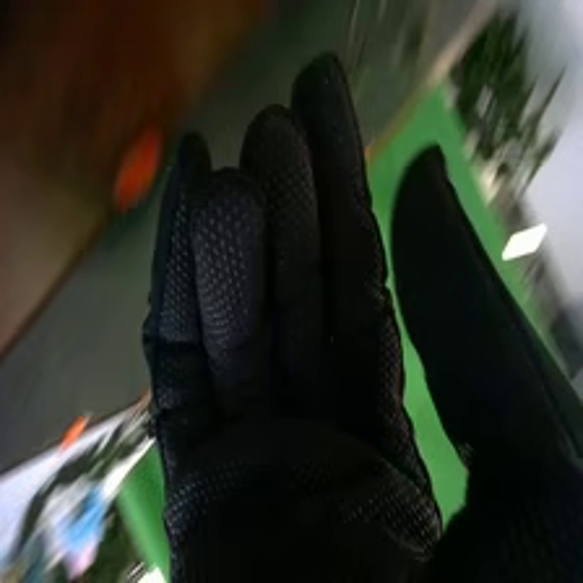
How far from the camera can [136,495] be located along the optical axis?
1.453 metres

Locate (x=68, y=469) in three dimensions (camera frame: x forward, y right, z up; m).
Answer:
(0.239, -0.184, -0.083)

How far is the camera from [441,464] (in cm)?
141.5

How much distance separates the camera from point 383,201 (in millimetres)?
1345

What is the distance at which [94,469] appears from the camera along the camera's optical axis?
0.298 meters

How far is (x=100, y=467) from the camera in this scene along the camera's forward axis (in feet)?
1.004

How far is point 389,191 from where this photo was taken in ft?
4.399

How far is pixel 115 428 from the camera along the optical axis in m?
0.269

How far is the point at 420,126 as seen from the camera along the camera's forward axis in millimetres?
1335

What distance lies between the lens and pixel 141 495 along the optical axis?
4.772 ft

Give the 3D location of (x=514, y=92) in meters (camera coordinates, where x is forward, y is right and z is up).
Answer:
(2.309, 1.742, 0.880)
